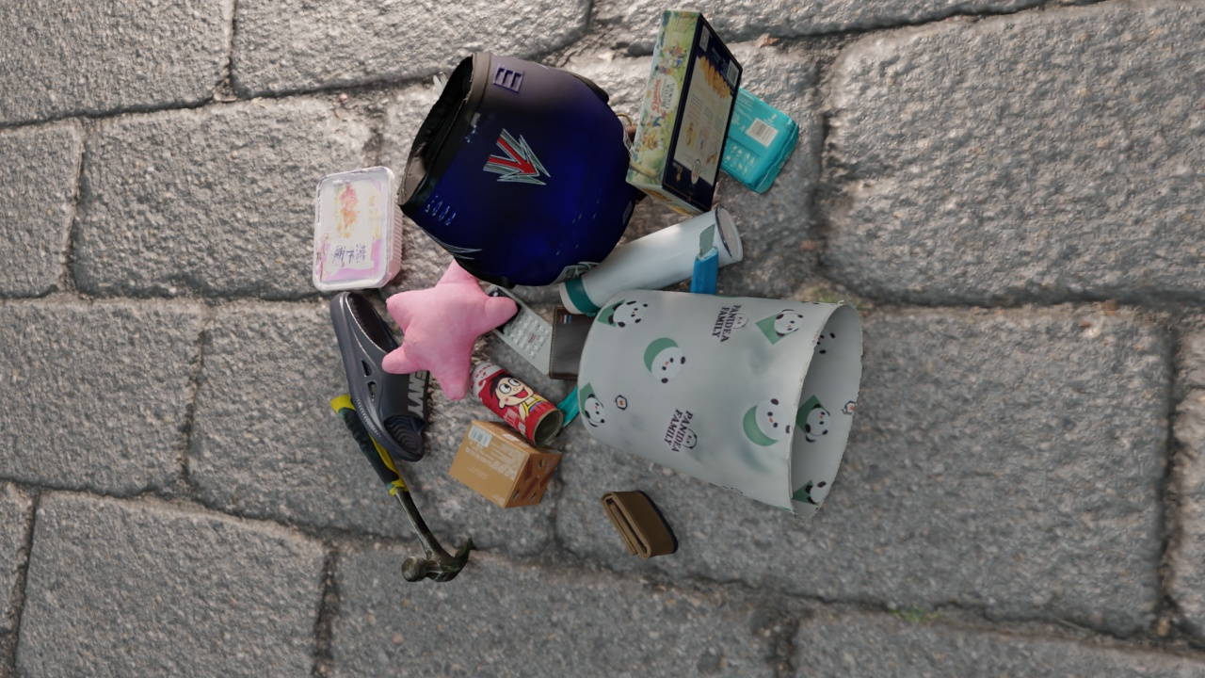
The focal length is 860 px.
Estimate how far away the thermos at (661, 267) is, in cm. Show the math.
Opposite edges: (560, 295), (738, 230)
Real span parallel to the image plane: about 22.5 cm
Apparent span = sqrt((738 - 560)^2 + (295 - 230)^2) = 189 px
Depth = focal length * real span / apparent span = 860 * 22.5 / 189 = 102.4 cm
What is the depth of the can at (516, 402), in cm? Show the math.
Opposite edges: (472, 363), (559, 433)
Real span parallel to the image plane: about 14.4 cm
Apparent span = sqrt((559 - 472)^2 + (433 - 363)^2) = 112 px
Depth = focal length * real span / apparent span = 860 * 14.4 / 112 = 110.6 cm
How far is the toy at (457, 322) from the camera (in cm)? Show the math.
Opposite edges: (458, 263), (390, 373)
Real span parallel to the image plane: about 17.2 cm
Apparent span = sqrt((458 - 390)^2 + (373 - 263)^2) = 129 px
Depth = focal length * real span / apparent span = 860 * 17.2 / 129 = 114.7 cm
